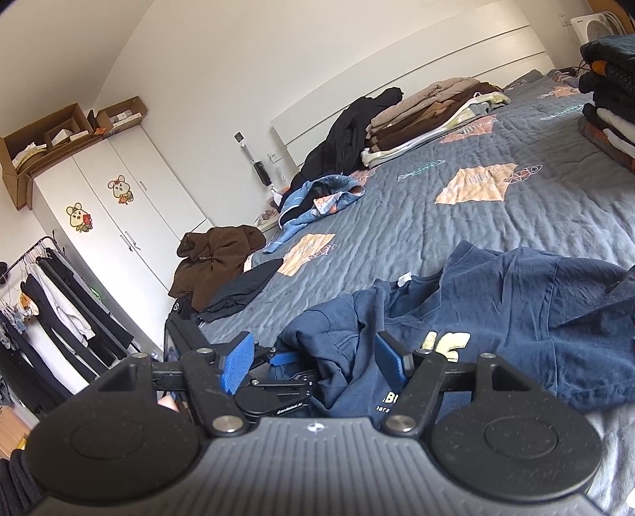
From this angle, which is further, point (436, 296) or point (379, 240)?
point (379, 240)

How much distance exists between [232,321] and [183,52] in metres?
2.089

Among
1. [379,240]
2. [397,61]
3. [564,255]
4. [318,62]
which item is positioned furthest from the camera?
[318,62]

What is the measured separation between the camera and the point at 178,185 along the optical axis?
7.912 ft

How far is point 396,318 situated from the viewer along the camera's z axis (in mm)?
380

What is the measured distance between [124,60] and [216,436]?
300.6 cm

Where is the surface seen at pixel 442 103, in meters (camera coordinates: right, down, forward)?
(0.545, -0.688, 1.027)

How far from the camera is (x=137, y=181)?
207.7cm

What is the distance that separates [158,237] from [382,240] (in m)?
2.066

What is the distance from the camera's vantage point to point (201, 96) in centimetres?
184.4

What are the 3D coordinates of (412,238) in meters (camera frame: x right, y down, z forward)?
(0.201, -0.055, 0.574)

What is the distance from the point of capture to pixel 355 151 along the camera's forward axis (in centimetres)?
123.0

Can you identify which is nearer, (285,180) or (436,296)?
(436,296)

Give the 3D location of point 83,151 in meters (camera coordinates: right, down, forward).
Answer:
(-1.843, -0.913, 1.685)

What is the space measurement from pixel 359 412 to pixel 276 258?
0.766 meters

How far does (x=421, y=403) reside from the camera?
6.2 centimetres

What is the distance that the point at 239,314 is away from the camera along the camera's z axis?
76.9 cm

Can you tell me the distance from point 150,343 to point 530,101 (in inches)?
104.28

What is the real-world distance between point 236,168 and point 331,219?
1.461 metres

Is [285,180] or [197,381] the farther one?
[285,180]

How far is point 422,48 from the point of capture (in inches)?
45.15

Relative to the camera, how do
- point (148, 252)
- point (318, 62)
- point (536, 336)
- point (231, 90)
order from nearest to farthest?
point (536, 336) → point (318, 62) → point (231, 90) → point (148, 252)

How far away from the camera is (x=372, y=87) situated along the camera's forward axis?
1382 millimetres
